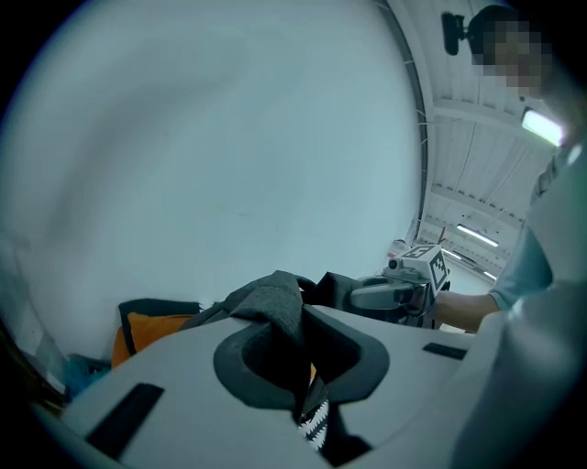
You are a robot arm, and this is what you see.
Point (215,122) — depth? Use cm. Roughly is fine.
22 centimeters.
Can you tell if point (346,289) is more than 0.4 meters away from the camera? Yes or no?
No.
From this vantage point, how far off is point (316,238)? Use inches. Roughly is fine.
23 inches.
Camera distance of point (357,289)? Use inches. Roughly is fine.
7 inches.
